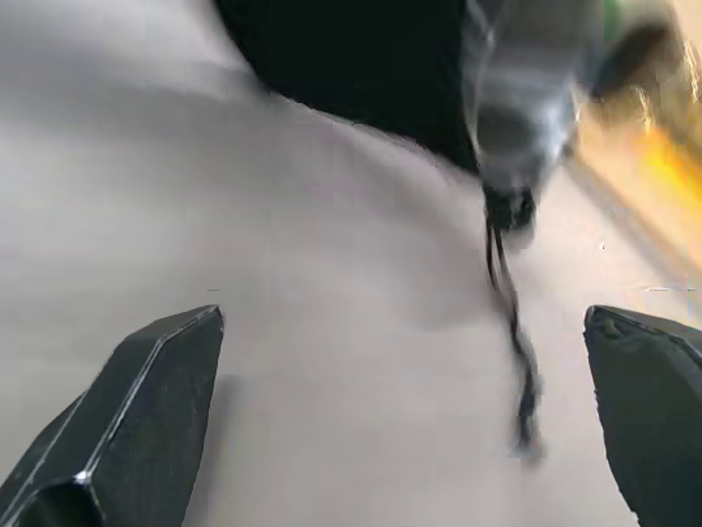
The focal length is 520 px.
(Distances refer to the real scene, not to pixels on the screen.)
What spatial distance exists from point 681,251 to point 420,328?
0.22 m

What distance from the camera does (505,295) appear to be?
0.18m

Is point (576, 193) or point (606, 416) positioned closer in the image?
point (606, 416)

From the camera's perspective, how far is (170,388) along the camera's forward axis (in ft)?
0.24

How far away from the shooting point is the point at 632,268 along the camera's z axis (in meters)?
0.26

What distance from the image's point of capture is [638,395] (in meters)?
0.08

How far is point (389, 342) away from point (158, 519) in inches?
3.36

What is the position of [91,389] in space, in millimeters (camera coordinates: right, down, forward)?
(-33, 16, 65)

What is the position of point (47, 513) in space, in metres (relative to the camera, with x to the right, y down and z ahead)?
(-0.033, 0.027, 0.055)

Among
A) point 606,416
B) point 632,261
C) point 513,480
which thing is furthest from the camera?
point 632,261

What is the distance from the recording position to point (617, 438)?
0.09m

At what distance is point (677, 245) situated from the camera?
0.29 metres

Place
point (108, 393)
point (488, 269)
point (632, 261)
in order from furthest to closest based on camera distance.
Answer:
point (632, 261) > point (488, 269) > point (108, 393)

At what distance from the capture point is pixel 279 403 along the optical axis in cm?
11.4

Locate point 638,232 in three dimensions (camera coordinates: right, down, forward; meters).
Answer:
(0.168, -0.018, 0.299)

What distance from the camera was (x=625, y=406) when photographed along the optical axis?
0.08m

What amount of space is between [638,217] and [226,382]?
291 mm

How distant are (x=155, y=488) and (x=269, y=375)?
0.05 m

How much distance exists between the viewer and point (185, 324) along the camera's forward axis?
83 millimetres

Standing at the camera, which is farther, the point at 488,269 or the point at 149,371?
the point at 488,269

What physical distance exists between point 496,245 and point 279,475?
0.14m

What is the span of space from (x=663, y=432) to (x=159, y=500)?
2.78 inches

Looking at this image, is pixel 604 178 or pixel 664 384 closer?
pixel 664 384
